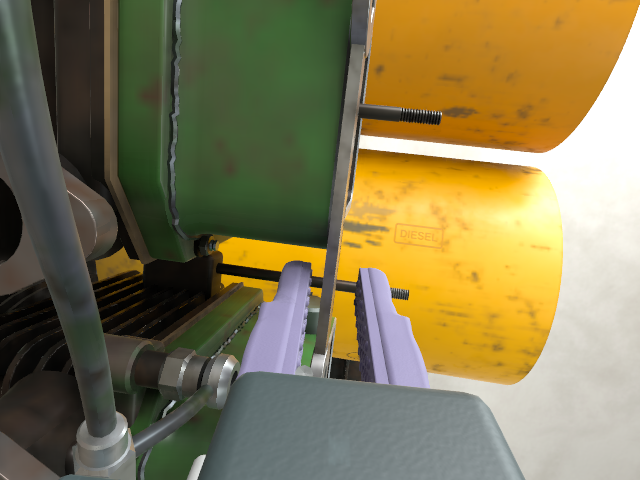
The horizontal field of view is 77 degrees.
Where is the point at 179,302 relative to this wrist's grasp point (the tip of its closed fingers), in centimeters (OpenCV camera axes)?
(-10.6, 2.7, 11.8)

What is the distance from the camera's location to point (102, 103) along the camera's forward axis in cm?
13.8

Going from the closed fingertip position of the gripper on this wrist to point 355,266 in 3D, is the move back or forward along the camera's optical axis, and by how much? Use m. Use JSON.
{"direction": "forward", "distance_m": 0.571}

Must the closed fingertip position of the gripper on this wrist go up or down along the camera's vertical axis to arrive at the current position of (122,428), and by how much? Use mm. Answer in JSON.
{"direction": "down", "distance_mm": 26}

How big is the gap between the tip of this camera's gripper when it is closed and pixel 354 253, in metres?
0.574

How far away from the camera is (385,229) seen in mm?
740

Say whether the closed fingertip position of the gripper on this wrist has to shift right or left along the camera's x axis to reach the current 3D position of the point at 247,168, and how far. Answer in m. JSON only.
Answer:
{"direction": "left", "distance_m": 0.032}

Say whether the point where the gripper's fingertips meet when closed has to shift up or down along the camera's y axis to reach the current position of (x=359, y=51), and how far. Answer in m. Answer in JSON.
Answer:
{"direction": "up", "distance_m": 0.079}

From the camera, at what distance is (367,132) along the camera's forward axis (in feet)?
2.810

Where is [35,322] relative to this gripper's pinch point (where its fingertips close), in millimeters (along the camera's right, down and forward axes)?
(-163, 28, 55)

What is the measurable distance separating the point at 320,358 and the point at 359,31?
11.6 cm

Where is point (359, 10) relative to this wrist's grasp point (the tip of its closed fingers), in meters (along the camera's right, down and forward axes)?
(0.006, -0.087, -0.047)

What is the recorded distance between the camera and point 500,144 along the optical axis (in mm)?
817

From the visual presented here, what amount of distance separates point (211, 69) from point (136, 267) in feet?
2.430

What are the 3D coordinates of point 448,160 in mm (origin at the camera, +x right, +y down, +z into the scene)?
(277, -171, 863)

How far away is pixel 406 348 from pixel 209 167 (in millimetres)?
93

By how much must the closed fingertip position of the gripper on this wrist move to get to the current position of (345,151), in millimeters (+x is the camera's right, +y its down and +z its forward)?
(3, -48, -29)

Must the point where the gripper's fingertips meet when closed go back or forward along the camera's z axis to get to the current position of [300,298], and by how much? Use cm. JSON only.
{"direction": "back", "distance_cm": 3.3}

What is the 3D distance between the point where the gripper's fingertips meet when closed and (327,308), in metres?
0.017

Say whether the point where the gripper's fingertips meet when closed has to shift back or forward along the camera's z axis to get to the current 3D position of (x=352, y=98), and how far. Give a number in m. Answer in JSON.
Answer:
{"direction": "back", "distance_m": 0.034}
